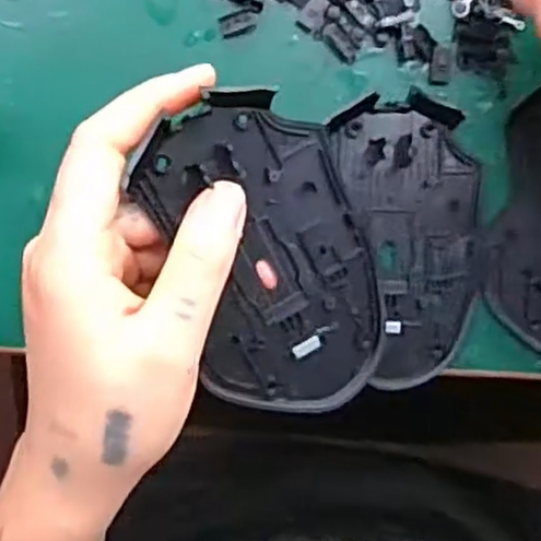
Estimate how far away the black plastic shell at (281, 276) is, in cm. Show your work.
Edge pixels: (201, 99), (332, 411)
Physical size ≈ 11.6 cm
Size in the image = √((332 - 201)² + (411 - 99)²) = 338 px
Focal length ≈ 790 px
Distance = focal length × physical size / size in the image = 790 × 11.6 / 338 = 27.1 cm
